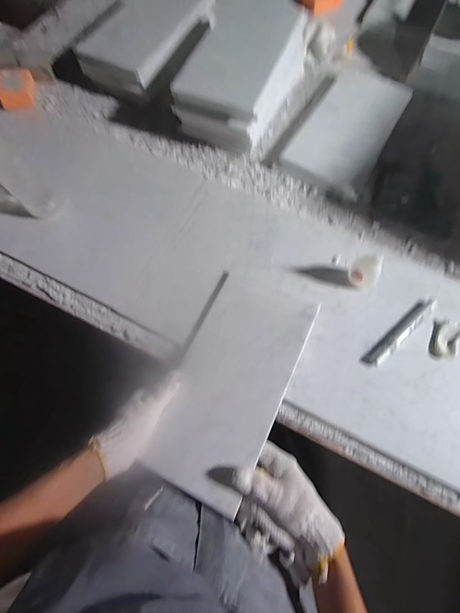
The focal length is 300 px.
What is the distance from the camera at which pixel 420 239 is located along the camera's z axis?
0.531 metres

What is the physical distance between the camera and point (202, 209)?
1.817 ft

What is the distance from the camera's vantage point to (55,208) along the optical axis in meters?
0.526

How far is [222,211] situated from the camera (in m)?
0.552

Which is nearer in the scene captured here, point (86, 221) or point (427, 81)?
point (86, 221)

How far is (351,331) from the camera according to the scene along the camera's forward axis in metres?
0.460

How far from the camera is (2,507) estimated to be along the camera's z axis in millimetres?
310

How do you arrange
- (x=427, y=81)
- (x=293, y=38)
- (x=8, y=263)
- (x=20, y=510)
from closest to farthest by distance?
(x=20, y=510) < (x=8, y=263) < (x=293, y=38) < (x=427, y=81)

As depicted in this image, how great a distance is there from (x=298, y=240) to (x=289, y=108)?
0.336m

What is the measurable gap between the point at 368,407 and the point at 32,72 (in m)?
0.949

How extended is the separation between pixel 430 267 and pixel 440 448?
28.4cm

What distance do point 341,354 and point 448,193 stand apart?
40.4cm

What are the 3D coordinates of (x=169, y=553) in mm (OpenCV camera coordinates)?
(-62, 254, 305)

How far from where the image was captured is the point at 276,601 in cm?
31.2

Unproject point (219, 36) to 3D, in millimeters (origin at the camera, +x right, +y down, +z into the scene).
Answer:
(-20, -534, 588)

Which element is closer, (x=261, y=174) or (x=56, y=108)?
(x=261, y=174)

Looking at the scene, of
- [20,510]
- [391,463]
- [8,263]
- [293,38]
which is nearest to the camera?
[20,510]

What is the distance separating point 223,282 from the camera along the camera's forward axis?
0.482 meters

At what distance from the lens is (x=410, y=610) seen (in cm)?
112.9

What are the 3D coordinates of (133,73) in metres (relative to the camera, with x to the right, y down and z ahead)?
(-0.194, -0.465, 0.592)

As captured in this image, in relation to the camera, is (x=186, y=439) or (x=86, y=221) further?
(x=86, y=221)

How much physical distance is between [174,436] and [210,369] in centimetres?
10.0

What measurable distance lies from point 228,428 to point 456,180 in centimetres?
63.7
